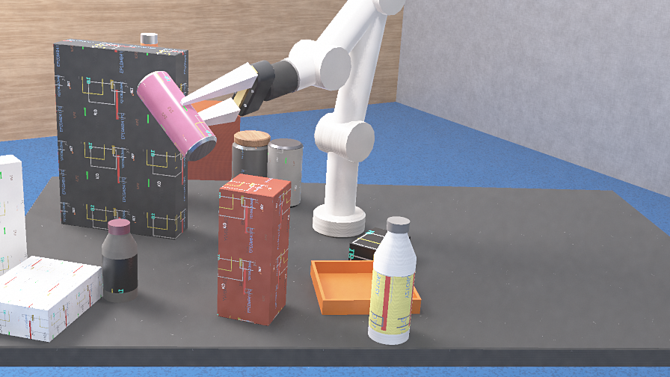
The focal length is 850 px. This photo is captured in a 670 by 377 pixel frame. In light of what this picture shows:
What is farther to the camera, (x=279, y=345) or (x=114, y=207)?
(x=114, y=207)

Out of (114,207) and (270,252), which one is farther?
(114,207)

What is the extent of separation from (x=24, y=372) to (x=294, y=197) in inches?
38.92

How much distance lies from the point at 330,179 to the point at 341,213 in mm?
64

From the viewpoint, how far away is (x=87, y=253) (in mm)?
1373

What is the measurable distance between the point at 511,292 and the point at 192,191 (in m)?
0.68

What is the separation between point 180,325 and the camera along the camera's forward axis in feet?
3.82

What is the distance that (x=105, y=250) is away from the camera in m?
1.20

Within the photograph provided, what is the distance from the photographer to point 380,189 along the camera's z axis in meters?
1.77

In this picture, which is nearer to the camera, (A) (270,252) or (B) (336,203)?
(A) (270,252)

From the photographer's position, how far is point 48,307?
1.09m

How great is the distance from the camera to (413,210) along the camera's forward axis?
5.448 feet

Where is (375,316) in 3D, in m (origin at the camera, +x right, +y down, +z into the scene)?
(0.054, 0.171, 1.148)

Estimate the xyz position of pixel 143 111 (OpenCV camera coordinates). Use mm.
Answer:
(-312, -126, 1389)

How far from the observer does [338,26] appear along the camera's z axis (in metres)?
1.40

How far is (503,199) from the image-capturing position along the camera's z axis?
69.22 inches

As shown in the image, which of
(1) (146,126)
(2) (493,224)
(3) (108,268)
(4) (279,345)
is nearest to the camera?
(4) (279,345)

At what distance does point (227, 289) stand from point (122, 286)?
6.17 inches

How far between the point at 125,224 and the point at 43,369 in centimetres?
114.5

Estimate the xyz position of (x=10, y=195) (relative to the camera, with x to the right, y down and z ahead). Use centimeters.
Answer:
(-45.9, 1.0, 120.7)

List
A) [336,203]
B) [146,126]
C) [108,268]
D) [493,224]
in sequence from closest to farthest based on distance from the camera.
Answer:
[108,268]
[146,126]
[336,203]
[493,224]

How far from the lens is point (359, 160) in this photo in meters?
1.47

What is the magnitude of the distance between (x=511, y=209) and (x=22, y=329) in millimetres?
974
